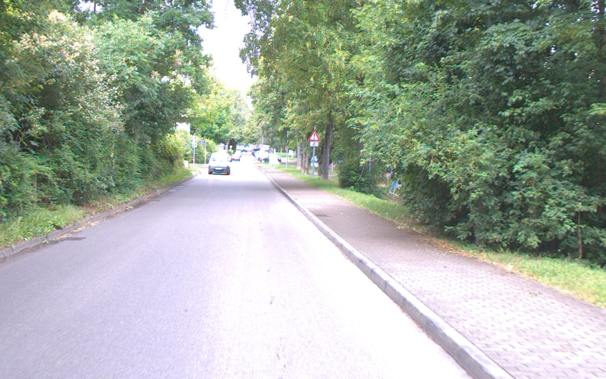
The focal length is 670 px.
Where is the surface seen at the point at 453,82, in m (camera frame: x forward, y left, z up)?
(13.55, -3.02, 2.04)

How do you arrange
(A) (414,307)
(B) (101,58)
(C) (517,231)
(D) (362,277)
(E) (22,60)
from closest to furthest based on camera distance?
(A) (414,307) → (D) (362,277) → (C) (517,231) → (E) (22,60) → (B) (101,58)

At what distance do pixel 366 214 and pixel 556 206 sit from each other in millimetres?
8889

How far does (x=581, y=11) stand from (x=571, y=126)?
5.77ft

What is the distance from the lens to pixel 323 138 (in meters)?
50.6

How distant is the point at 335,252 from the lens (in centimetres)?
1201

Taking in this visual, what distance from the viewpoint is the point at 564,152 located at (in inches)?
429

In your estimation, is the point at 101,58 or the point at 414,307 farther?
the point at 101,58

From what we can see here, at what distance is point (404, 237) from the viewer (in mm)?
13628

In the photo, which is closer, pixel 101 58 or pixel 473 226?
pixel 473 226

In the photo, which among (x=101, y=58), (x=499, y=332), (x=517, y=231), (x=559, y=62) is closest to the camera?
(x=499, y=332)

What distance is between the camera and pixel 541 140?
11361mm

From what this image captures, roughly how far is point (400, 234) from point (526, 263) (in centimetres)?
443

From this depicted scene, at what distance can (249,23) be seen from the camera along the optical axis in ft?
97.7

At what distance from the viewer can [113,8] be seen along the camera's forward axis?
2194 centimetres

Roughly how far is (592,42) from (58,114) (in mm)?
11217

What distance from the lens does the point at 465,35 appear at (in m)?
14.2

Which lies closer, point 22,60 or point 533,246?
point 533,246

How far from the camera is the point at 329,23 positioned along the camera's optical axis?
3312 cm

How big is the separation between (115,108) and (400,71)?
911 cm

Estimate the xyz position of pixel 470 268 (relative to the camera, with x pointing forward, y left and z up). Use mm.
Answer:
(9647, -2376, -1062)

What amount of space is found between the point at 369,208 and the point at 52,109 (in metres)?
9.86

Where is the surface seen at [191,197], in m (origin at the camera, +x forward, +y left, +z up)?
(27.42, 4.57, -0.33)
